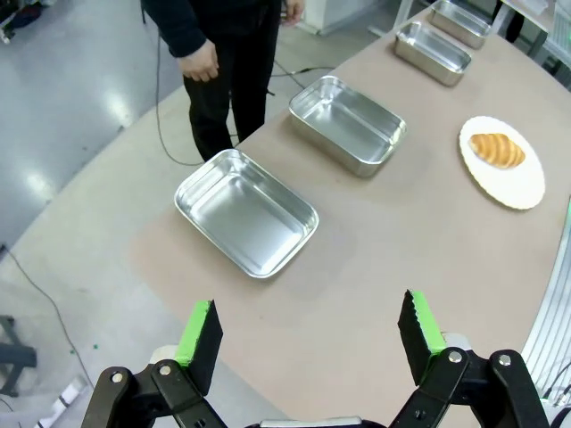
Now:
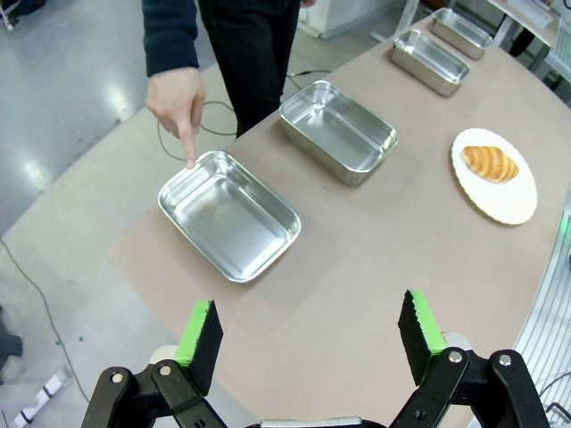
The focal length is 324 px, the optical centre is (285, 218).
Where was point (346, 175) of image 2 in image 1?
[359, 167]
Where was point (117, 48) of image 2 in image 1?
[116, 55]
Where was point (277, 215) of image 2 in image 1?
[292, 210]
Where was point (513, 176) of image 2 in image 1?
[520, 161]
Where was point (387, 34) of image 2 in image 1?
[385, 28]
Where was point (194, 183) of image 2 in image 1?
[209, 182]
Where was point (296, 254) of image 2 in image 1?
[314, 248]
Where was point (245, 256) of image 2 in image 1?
[264, 252]
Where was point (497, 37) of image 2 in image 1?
[494, 24]
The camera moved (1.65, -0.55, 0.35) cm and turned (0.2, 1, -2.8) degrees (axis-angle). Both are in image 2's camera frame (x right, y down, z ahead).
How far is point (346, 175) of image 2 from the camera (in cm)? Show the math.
Same point in image 1: (359, 167)
Lens distortion: small
Corrected for the turn = (359, 167) rotated by (-0.2, -1, 2.8) degrees = (355, 172)
Parallax in x = 355 − 346 = 9 px, too small to triangulate
Depth ≈ 49.0 cm
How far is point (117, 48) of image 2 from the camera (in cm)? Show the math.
Same point in image 1: (116, 55)
Lens distortion: too large to triangulate
Depth ≈ 192.2 cm
